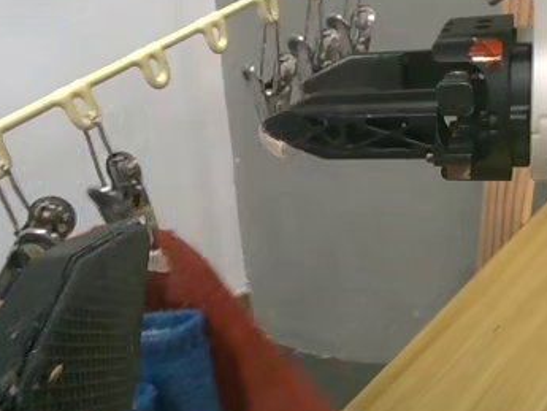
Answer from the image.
closest to lens, the spot at (449, 392) or the spot at (536, 256): the spot at (449, 392)
camera range to the spot at (490, 370): 44.1 centimetres
distance camera to the spot at (295, 126): 23.7 centimetres
camera range to the spot at (102, 386): 8.3 centimetres
sensor-to-spot at (460, 326) distance: 48.1 centimetres
3D distance between the spot at (102, 386) and the spot at (536, 256): 54.3 centimetres
